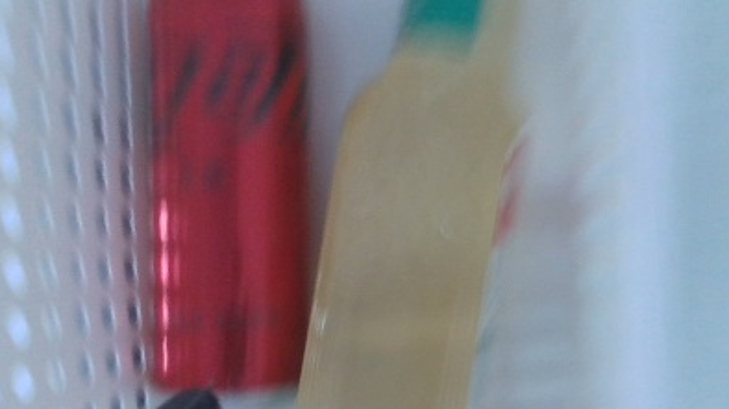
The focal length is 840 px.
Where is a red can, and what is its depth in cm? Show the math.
Position in the image: (226, 174)
Edge pixels: (153, 179), (307, 179)
Apparent size = 307 - 153 = 154 px
Actual size ≈ 4.6 cm
Distance from the camera = focal length × actual size / apparent size = 840 × 4.6 / 154 = 25.1 cm
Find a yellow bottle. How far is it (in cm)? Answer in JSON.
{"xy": [409, 297], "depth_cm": 23.1}
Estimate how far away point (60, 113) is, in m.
0.266
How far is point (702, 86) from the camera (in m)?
0.313
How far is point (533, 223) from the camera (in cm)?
31.2
